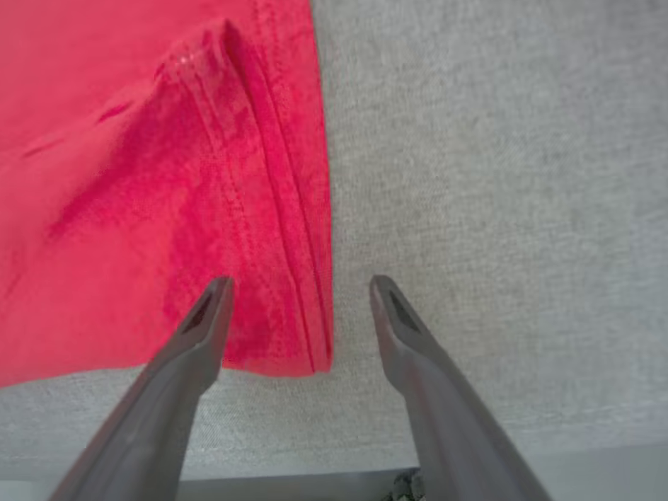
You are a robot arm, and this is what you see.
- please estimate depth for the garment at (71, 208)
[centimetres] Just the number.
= 12.9
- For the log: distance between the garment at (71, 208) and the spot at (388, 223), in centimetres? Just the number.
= 12.1
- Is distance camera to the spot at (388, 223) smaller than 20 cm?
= Yep.
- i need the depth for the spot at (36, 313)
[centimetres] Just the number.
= 13.9
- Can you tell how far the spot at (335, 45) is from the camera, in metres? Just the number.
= 0.115
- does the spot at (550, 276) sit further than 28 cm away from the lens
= Nope.
